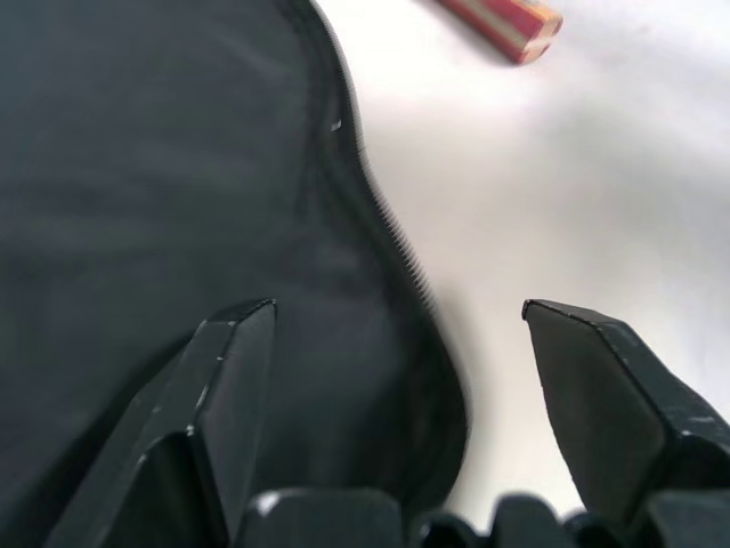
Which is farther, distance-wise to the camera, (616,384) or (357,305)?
(357,305)

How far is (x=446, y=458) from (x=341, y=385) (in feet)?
0.102

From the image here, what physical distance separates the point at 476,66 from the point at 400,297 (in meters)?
0.134

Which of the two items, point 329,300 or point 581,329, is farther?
point 329,300

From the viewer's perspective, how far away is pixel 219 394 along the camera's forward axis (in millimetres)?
66

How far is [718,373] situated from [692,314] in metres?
0.021

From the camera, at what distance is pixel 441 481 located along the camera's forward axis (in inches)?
4.16

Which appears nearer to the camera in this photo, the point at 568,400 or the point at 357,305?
the point at 568,400

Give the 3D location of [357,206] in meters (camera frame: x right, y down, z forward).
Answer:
(-0.002, -0.022, 0.141)

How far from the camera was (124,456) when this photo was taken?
56 millimetres

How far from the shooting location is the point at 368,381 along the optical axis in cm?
11.2

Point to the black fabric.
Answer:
[172, 171]

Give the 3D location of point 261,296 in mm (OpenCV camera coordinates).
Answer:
(-27, 5, 117)

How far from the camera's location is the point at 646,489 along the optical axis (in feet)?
0.207

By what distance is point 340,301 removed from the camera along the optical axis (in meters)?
0.121

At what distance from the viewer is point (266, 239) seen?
0.127 m

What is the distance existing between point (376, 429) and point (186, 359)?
0.053 m

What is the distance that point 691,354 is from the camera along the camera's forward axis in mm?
141
